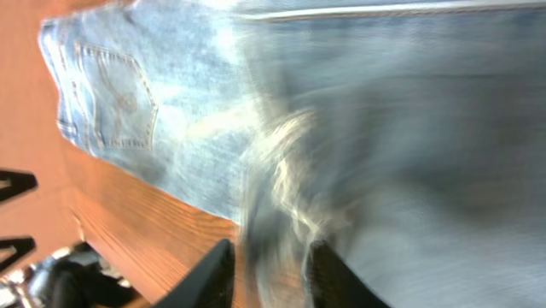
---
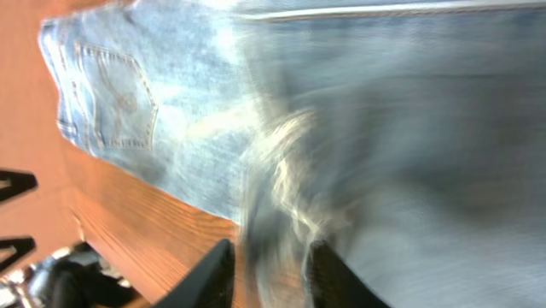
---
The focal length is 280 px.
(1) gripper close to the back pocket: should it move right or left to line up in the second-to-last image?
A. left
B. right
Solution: A
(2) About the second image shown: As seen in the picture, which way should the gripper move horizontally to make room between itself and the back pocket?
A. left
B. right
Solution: B
